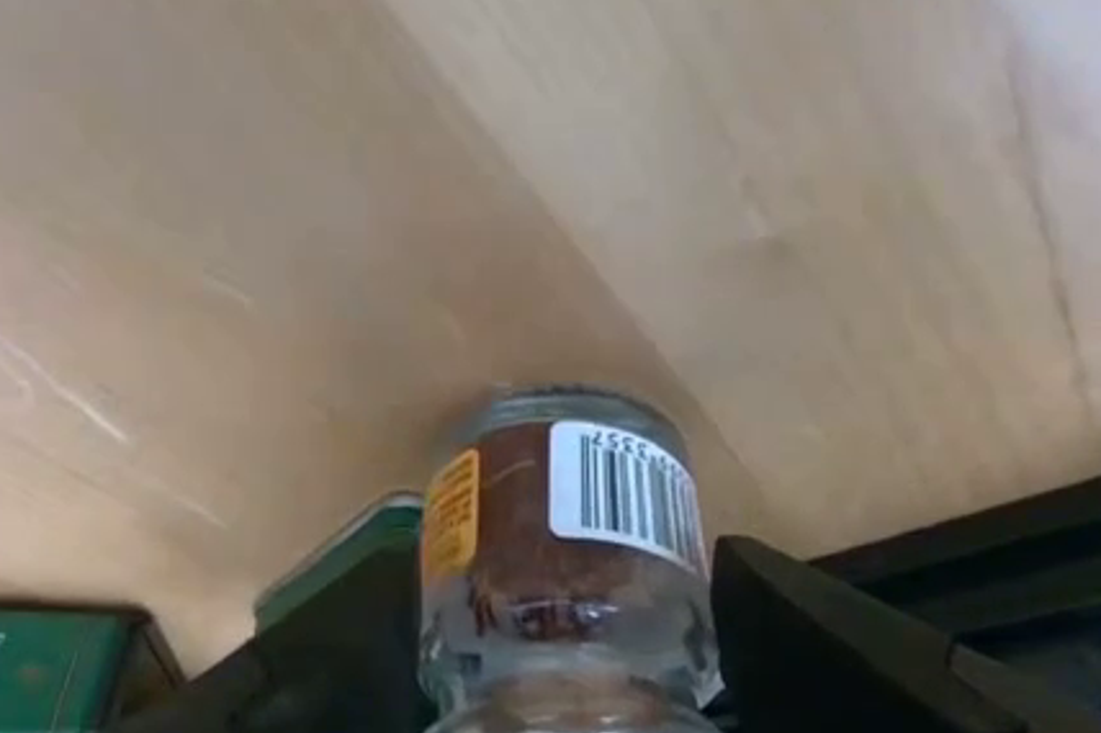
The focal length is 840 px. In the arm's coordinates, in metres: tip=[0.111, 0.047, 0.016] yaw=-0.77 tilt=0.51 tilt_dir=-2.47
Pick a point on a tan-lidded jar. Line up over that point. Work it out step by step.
Tan-lidded jar: pixel (567, 621)
Spot straight below the gripper: (568, 574)
Offset right in the image ≈ -0.001 m
Offset up in the image ≈ 0.012 m (as if seen from straight overhead; perspective puts the point's pixel below the landing spot)
Image right, in the arm's axes = (cos(yaw), sin(yaw)) = (cos(-0.77), sin(-0.77)) = (0.718, -0.696)
Image up, in the arm's axes = (-sin(yaw), cos(yaw)) = (0.696, 0.718)
Move = offset right × image right + offset up × image up = -0.001 × (0.718, -0.696) + 0.012 × (0.696, 0.718) = (0.008, 0.009) m
New position = tip + move = (0.111, 0.047) + (0.008, 0.009) = (0.119, 0.056) m
Distance to move = √(0.008² + 0.009²) = 0.012 m
Lined up to begin with (within 0.02 m)? 0.012 < 0.02, so yes
